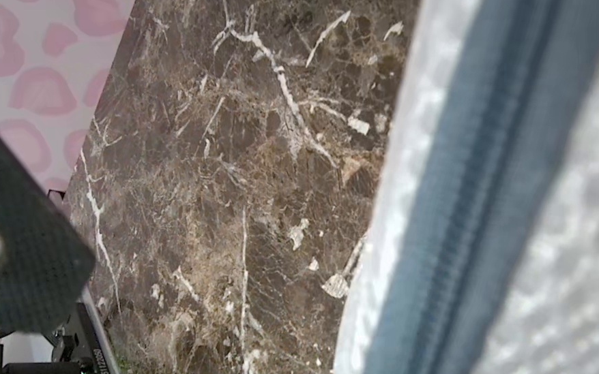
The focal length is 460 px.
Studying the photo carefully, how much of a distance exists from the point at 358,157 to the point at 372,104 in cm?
2.8

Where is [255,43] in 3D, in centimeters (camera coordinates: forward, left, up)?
(36.0, 2.9, 9.8)

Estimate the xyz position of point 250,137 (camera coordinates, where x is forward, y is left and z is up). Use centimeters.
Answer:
(33.8, 3.2, 3.1)

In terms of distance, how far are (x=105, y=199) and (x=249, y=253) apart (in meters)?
0.27

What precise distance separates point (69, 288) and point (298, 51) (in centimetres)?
25.2

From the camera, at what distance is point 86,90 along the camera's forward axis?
647 mm

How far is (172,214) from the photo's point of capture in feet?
1.32

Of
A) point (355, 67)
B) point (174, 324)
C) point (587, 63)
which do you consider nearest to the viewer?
point (587, 63)

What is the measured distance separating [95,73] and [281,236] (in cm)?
46.0

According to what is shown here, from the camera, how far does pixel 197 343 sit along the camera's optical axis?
13.05 inches

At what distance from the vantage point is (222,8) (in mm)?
412

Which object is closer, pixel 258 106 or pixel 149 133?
pixel 258 106

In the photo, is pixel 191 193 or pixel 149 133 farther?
pixel 149 133

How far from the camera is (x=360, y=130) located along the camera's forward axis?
0.839 feet

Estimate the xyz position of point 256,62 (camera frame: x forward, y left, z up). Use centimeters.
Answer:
(35.2, 2.8, 8.3)

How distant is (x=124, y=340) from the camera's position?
1.368ft

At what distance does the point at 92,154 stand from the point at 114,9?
17.4 centimetres

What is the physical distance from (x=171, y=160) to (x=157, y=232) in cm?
5.9

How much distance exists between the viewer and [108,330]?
0.45 metres

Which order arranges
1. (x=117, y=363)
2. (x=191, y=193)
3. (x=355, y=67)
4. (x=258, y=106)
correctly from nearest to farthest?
(x=355, y=67) < (x=258, y=106) < (x=191, y=193) < (x=117, y=363)

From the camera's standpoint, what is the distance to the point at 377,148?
0.799ft

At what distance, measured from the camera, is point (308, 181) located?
28.0 centimetres
